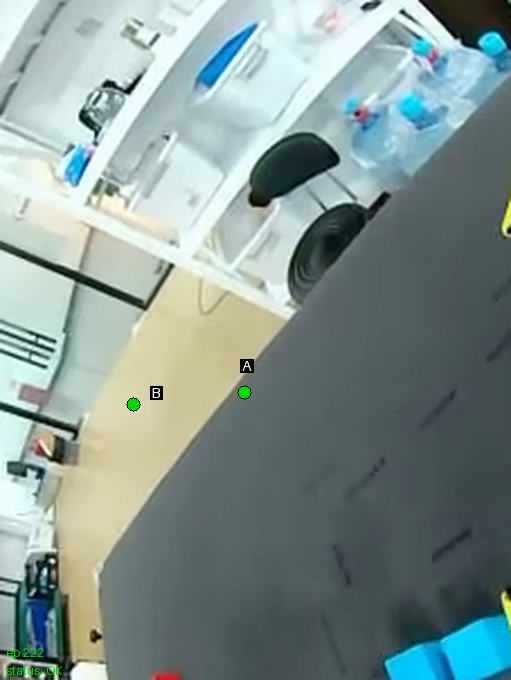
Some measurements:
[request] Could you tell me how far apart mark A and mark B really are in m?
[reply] 2.7 metres
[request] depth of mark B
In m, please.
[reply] 3.0 metres
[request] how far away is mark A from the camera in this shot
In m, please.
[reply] 0.5 metres
